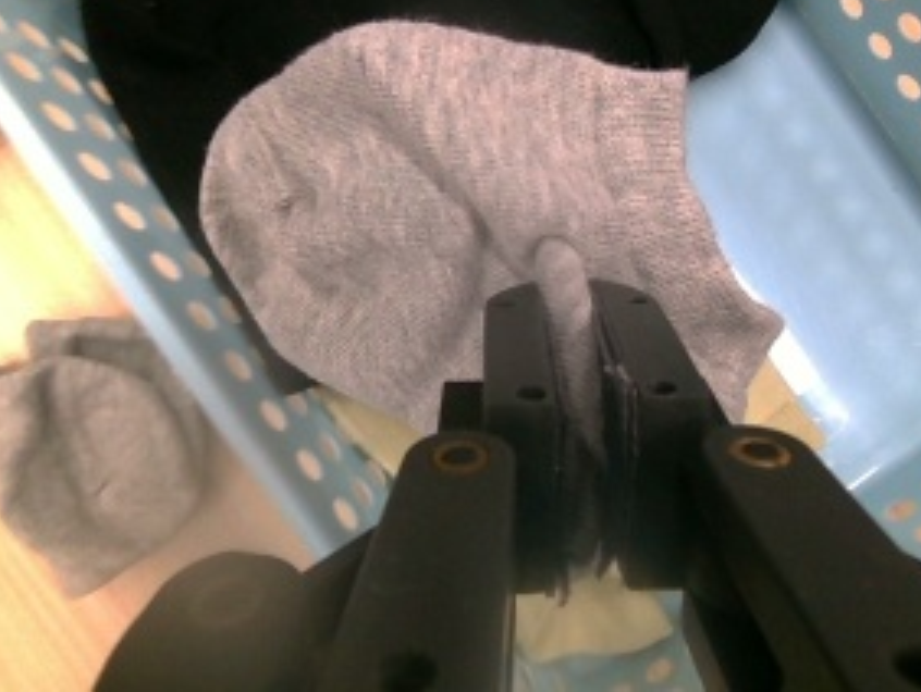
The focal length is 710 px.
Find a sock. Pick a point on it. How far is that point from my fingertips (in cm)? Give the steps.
Where the fingertips would meet: pixel (558, 341), depth ≈ 11.2 cm
Sock: pixel (449, 164), depth ≈ 14.1 cm
Forward = object depth − fingertip depth = 14.1 − 11.2 = 2.9 cm
Right of the fingertips ≈ -1.9 cm
Down from the fingertips ≈ -3.3 cm
Distance = √(forward² + right² + down²) = √(2.9² + (-1.9)² + (-3.3)²) = 4.8 cm
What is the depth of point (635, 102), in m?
0.144
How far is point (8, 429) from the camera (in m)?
0.208
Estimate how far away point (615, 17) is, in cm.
21.5
